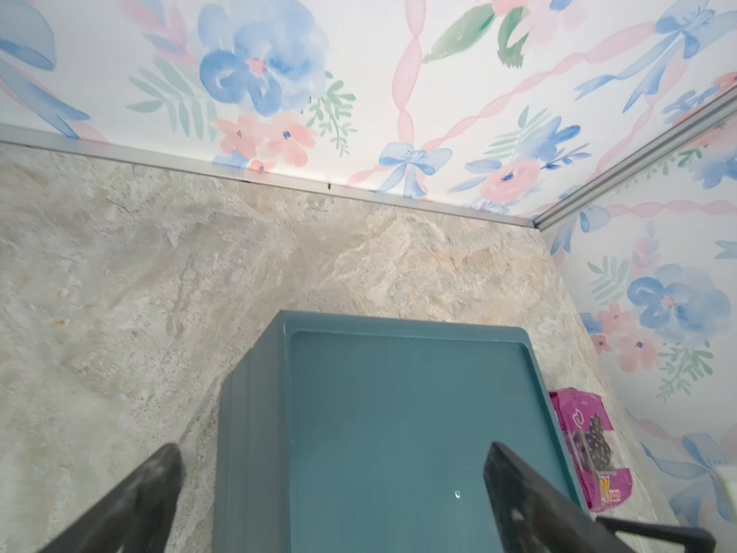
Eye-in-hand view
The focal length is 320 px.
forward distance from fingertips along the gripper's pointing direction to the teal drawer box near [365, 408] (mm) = 55
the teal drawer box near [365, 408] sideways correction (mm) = 15 right
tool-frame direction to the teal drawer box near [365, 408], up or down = down
